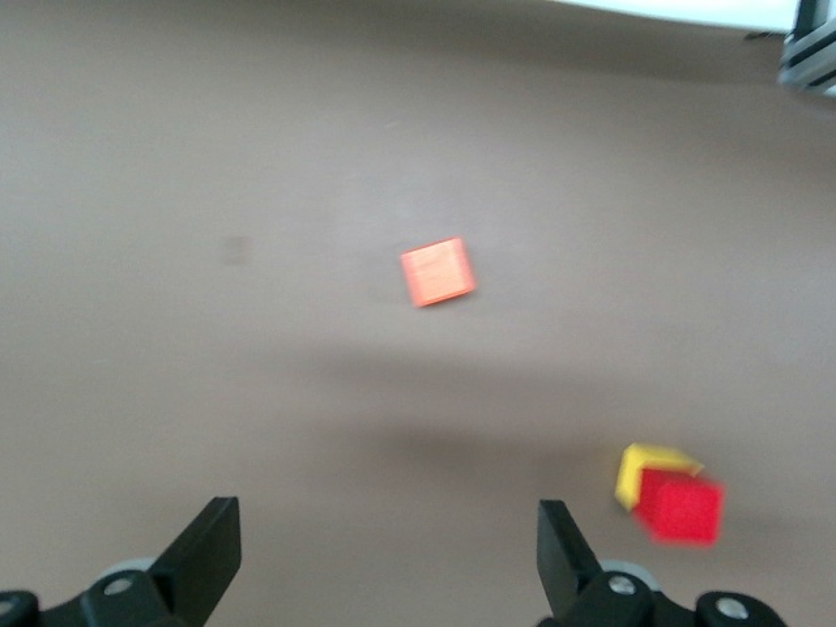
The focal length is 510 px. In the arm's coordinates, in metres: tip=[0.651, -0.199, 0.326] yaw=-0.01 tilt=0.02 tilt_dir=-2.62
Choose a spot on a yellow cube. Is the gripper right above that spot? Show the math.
Yellow cube: pixel (640, 456)
Going straight down, the gripper lands at: (417, 349)
Error right in the image: about 0.211 m
Error up in the image: about -0.103 m
Image right, in the arm's axes = (cos(yaw), sin(yaw)) = (cos(-0.01), sin(-0.01)) = (1.000, -0.010)
Image up, in the arm's axes = (-sin(yaw), cos(yaw)) = (0.010, 1.000)
Move = error right * image right + error up * image up = 0.211 * (1.000, -0.010) + (-0.103) * (0.010, 1.000) = (0.210, -0.105) m
New position = tip + move = (0.651, -0.199) + (0.210, -0.105) = (0.861, -0.304) m
Distance to move = sqrt(0.210^2 + (-0.105)^2) = 0.235 m
Lined up (within 0.02 m)? 0.235 >= 0.02, so no
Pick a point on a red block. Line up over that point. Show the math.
Red block: pixel (681, 506)
Going straight down, the gripper lands at: (417, 349)
Error right in the image: about 0.211 m
Error up in the image: about -0.115 m
Image right, in the arm's axes = (cos(yaw), sin(yaw)) = (cos(-0.01), sin(-0.01)) = (1.000, -0.010)
Image up, in the arm's axes = (-sin(yaw), cos(yaw)) = (0.010, 1.000)
Move = error right * image right + error up * image up = 0.211 * (1.000, -0.010) + (-0.115) * (0.010, 1.000) = (0.210, -0.117) m
New position = tip + move = (0.651, -0.199) + (0.210, -0.117) = (0.861, -0.316) m
Distance to move = sqrt(0.210^2 + (-0.117)^2) = 0.240 m
Lined up before moving (within 0.02 m)? 0.240 >= 0.02, so no
